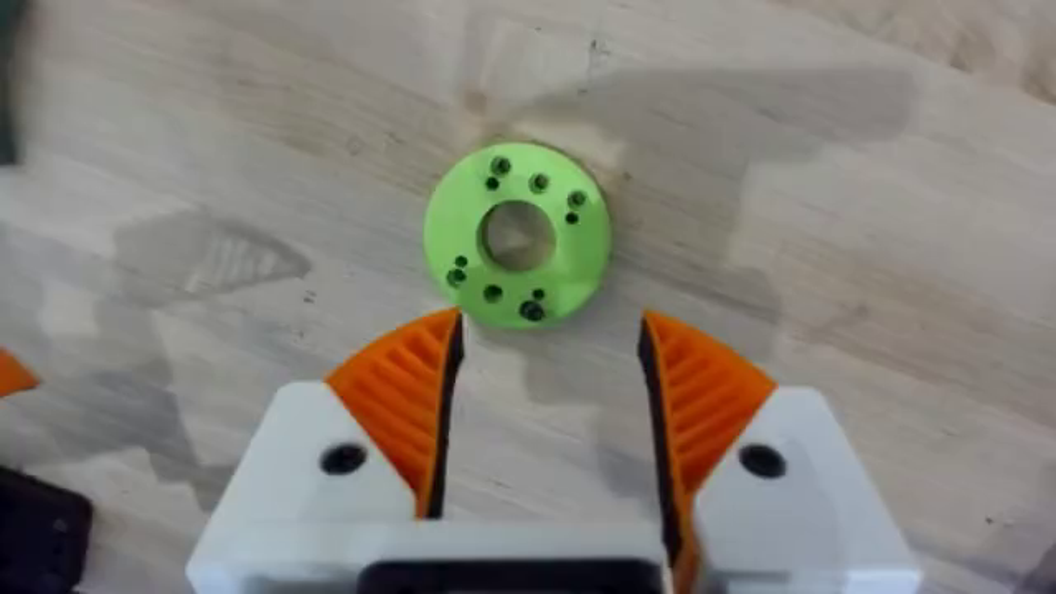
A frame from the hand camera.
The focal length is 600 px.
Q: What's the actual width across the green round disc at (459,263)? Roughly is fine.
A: approx. 3 in
